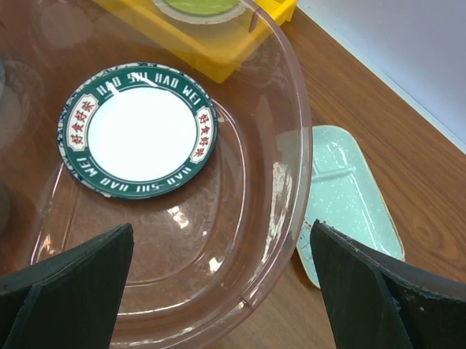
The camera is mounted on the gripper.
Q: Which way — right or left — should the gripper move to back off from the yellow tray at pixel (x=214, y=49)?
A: Right.
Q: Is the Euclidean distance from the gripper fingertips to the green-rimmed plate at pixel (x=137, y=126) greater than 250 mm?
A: Yep.
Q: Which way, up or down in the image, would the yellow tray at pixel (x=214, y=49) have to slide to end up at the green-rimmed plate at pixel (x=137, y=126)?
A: Down.
